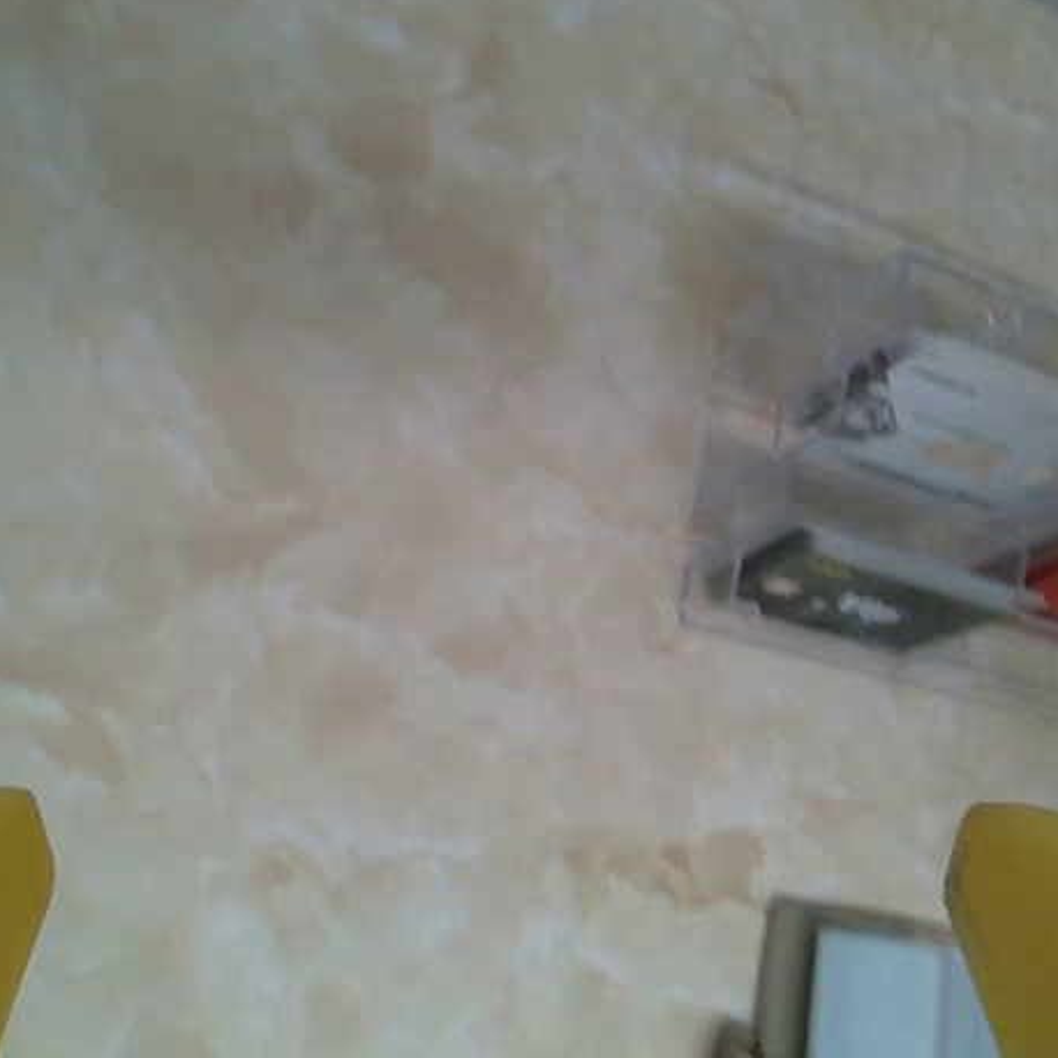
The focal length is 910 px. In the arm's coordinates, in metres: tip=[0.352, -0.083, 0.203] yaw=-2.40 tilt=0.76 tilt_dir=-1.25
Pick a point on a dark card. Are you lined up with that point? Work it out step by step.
Dark card: pixel (851, 590)
Spot straight below the gripper: (265, 759)
Error right in the image ≈ 0.180 m
Error up in the image ≈ 0.054 m
Image right, in the arm's axes = (cos(yaw), sin(yaw)) = (cos(-2.40), sin(-2.40)) = (-0.737, -0.675)
Image up, in the arm's axes = (-sin(yaw), cos(yaw)) = (0.675, -0.737)
Move = error right * image right + error up * image up = 0.180 * (-0.737, -0.675) + 0.054 * (0.675, -0.737) = (-0.096, -0.161) m
New position = tip + move = (0.352, -0.083) + (-0.096, -0.161) = (0.256, -0.244) m
Length of the move = sqrt((-0.096)^2 + (-0.161)^2) = 0.187 m
Lined up (within 0.02 m)? 0.187 >= 0.02, so no
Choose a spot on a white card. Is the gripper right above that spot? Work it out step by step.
White card: pixel (971, 423)
Spot straight below the gripper: (265, 759)
Error right in the image ≈ 0.184 m
Error up in the image ≈ 0.097 m
Image right, in the arm's axes = (cos(yaw), sin(yaw)) = (cos(-2.40), sin(-2.40)) = (-0.737, -0.675)
Image up, in the arm's axes = (-sin(yaw), cos(yaw)) = (0.675, -0.737)
Move = error right * image right + error up * image up = 0.184 * (-0.737, -0.675) + 0.097 * (0.675, -0.737) = (-0.070, -0.196) m
New position = tip + move = (0.352, -0.083) + (-0.070, -0.196) = (0.282, -0.279) m
Length of the move = sqrt((-0.070)^2 + (-0.196)^2) = 0.208 m
Lined up (within 0.02 m)? 0.208 >= 0.02, so no
